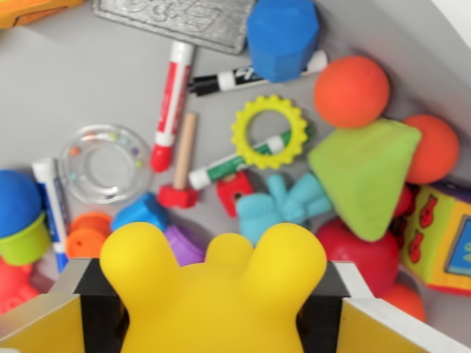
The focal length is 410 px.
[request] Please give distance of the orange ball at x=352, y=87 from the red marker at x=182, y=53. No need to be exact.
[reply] I get 144 mm.
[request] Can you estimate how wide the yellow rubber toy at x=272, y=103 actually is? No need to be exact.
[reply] Around 65 mm across.
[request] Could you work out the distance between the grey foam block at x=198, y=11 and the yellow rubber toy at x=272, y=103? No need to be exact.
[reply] I'd say 102 mm.
